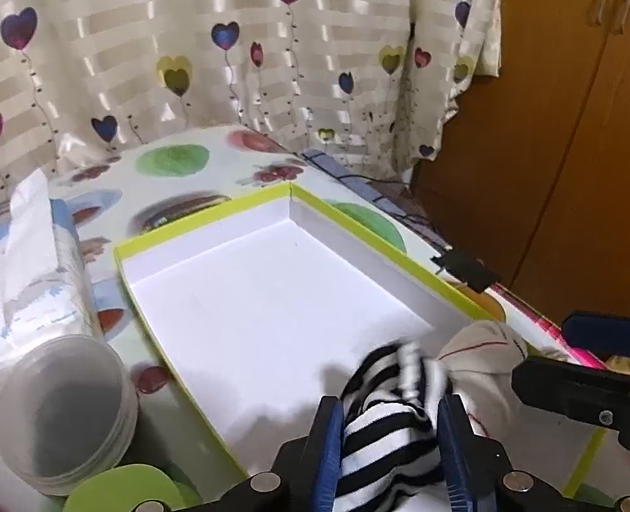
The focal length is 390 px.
<question>Is point (492, 224) nearer to the point the photo was taken from than point (61, 389)?</question>
<answer>No.</answer>
<question>how far is point (467, 18) from point (492, 224) in real life
I need it in inches. Digits only.</question>
<answer>21</answer>
<question>how far away is point (177, 276) from the camera in this shot
I need it in inches. Digits only.</question>
<answer>11</answer>
<question>the camera and point (573, 349) more than 6 inches apart?</question>
<answer>Yes.</answer>
<question>How far from the camera would you say point (467, 18) is (inches)? Digits only.</question>
<answer>28</answer>
<question>How far does the camera sit from point (158, 218) (inches)? Digits only.</question>
<answer>13</answer>
<question>I'd like the distance from the camera to point (377, 440). I need it in inches. Digits only.</question>
<answer>4</answer>
<question>how far away is point (61, 389) from point (573, 349)
I need it in inches. Digits only.</question>
<answer>12</answer>
